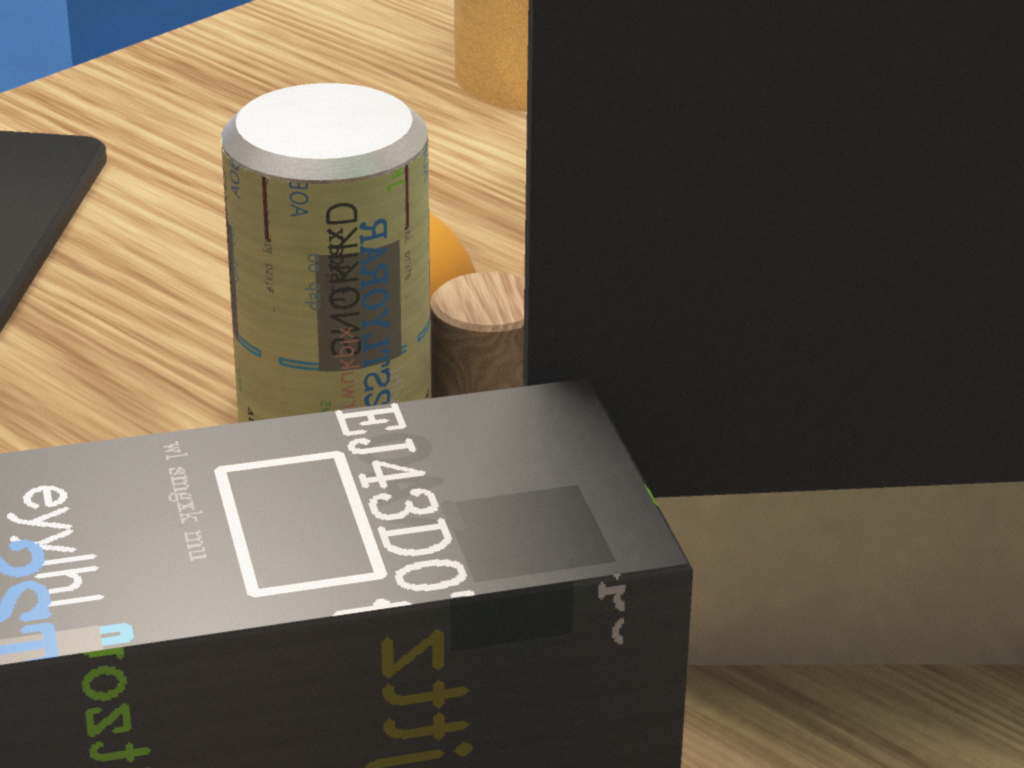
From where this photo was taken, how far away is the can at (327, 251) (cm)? 58.6
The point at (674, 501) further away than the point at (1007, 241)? yes
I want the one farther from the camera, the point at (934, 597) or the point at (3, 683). point at (934, 597)
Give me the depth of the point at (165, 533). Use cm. 39.2
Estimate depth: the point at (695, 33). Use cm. 40.8
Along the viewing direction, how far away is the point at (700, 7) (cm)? 40.6
